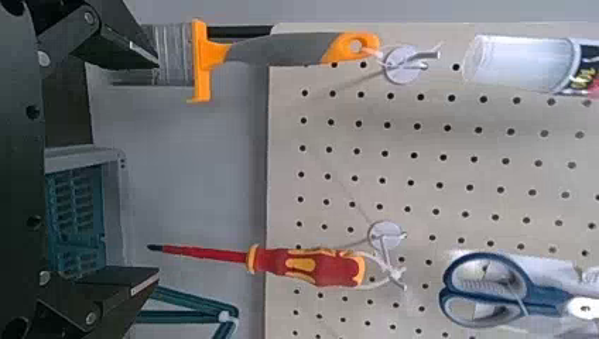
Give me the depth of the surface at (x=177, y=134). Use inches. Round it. 15
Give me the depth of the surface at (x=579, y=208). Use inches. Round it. 12
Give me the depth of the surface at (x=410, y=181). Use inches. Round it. 13
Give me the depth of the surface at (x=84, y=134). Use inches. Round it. 16
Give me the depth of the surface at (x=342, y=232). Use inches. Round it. 14
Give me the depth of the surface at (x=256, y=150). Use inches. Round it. 15
